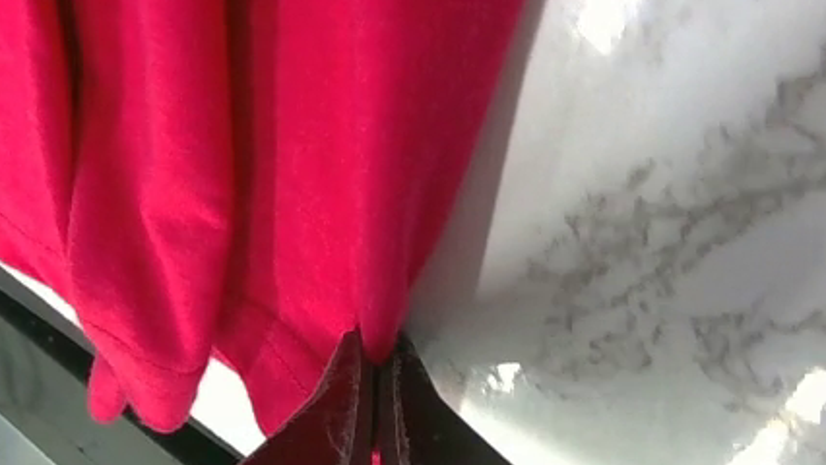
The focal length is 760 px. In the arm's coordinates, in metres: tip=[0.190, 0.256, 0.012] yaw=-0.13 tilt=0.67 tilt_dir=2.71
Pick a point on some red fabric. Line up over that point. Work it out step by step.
Red fabric: at (196, 18)
Going straight down, the gripper lands at: (386, 343)
Error right in the image ≈ -0.030 m
Error up in the image ≈ 0.063 m
Image right, in the arm's axes = (cos(yaw), sin(yaw)) = (cos(-0.13), sin(-0.13)) = (0.992, -0.130)
Image up, in the arm's axes = (-sin(yaw), cos(yaw)) = (0.130, 0.992)
Move = error right × image right + error up × image up = -0.030 × (0.992, -0.130) + 0.063 × (0.130, 0.992) = (-0.022, 0.066) m
Goal = tip + move = (0.190, 0.256) + (-0.022, 0.066) = (0.168, 0.322) m
Length of the move = √((-0.022)² + 0.066²) = 0.070 m
Already lined up (within 0.02 m)? 0.070 ≥ 0.02, so no
